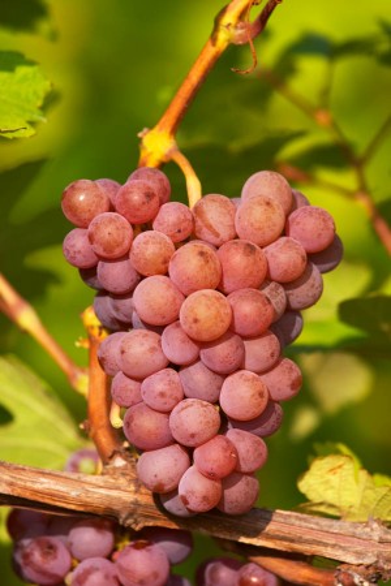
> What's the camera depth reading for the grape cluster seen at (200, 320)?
approx. 453 millimeters
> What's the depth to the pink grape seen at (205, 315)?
approx. 453 millimeters
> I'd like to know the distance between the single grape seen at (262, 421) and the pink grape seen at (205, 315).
approx. 42 millimeters
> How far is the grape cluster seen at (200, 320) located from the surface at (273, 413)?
approx. 42 millimeters
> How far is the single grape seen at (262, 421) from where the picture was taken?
approx. 474 millimeters
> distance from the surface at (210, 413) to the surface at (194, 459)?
approx. 14 millimeters
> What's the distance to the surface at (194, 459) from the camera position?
approx. 465 millimeters
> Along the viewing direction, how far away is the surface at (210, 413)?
approx. 462 millimeters
